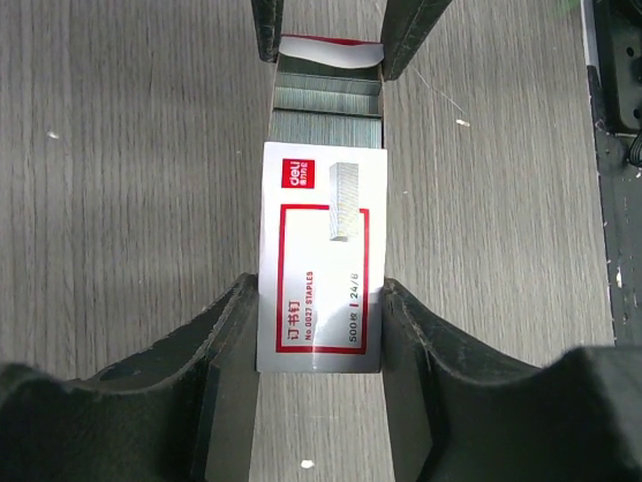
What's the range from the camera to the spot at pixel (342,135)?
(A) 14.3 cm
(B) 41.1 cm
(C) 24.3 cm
A

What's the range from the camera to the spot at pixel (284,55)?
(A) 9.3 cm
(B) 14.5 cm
B

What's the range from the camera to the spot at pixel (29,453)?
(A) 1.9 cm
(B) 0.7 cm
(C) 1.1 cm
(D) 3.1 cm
D

